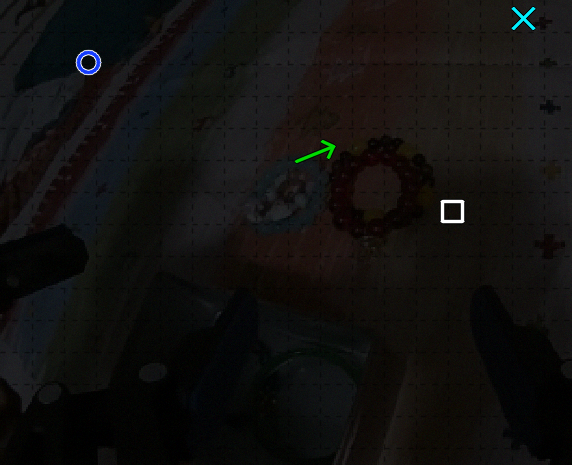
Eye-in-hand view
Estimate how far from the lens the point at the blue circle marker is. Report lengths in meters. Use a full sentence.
The camera sees the point at the blue circle marker at a depth of 0.644 m.
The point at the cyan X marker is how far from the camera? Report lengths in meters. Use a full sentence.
From the viewpoint of this photo, the point at the cyan X marker is 0.280 m away.
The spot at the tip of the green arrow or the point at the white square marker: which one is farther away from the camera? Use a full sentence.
Of the pair the spot at the tip of the green arrow and the point at the white square marker, the one farther out is the spot at the tip of the green arrow.
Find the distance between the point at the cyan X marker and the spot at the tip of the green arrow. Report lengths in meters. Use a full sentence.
The spot at the tip of the green arrow lies at a distance from the point at the cyan X marker of about 0.231 m.
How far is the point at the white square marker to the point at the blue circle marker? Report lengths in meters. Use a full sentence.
The straight-line distance between the point at the white square marker and the point at the blue circle marker is 0.724 m.
